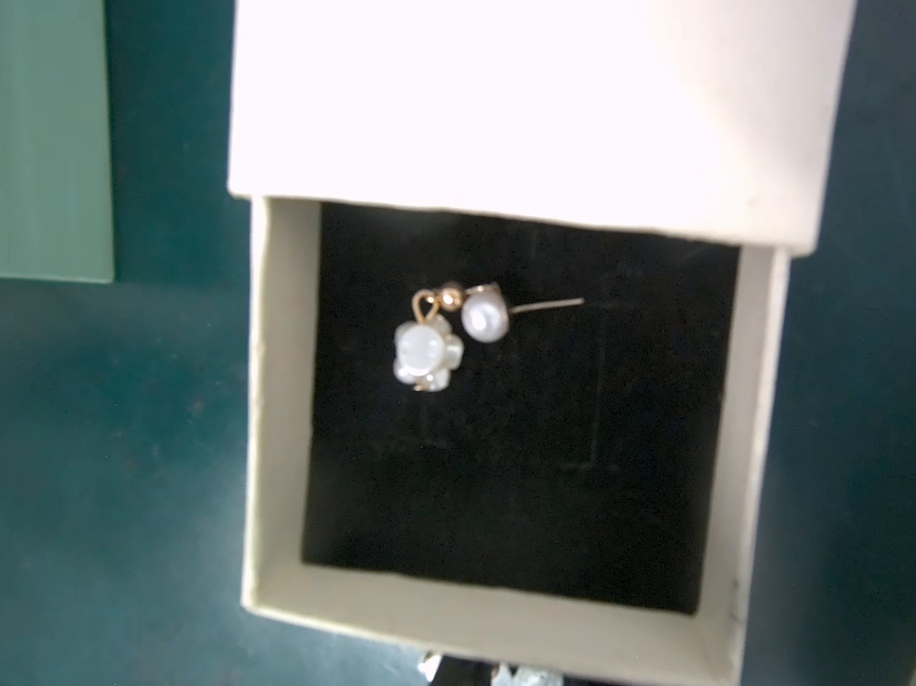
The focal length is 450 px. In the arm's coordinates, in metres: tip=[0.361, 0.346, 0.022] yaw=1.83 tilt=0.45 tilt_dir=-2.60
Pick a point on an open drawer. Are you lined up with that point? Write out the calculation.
Open drawer: pixel (273, 392)
Spot straight below the gripper: (517, 603)
Gap right in the picture ≈ -0.037 m
Gap up in the picture ≈ 0.047 m
Picture right, in the arm's axes = (cos(yaw), sin(yaw)) = (cos(1.83), sin(1.83)) = (-0.256, 0.967)
Picture up, in the arm's axes = (-sin(yaw), cos(yaw)) = (-0.967, -0.256)
Move = gap right × picture right + gap up × picture up = -0.037 × (-0.256, 0.967) + 0.047 × (-0.967, -0.256) = (-0.036, -0.048) m
New position = tip + move = (0.361, 0.346) + (-0.036, -0.048) = (0.325, 0.298) m
Distance to move = √((-0.036)² + (-0.048)²) = 0.060 m
Lined up (within 0.02 m)? 0.060 ≥ 0.02, so no
